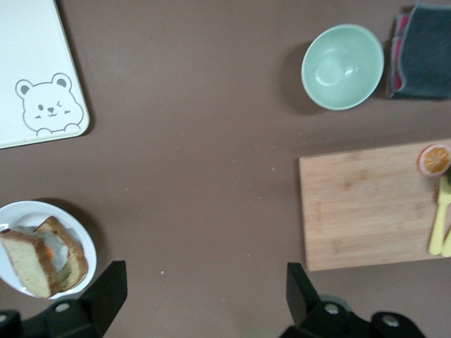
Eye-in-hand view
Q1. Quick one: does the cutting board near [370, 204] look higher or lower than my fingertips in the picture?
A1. higher

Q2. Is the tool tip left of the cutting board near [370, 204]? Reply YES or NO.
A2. YES

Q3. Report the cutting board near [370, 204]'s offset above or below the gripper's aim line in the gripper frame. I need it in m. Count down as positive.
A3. 0.043

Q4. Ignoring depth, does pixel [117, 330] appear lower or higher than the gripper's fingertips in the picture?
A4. lower

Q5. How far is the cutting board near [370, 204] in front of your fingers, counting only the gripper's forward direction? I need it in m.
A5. 0.334

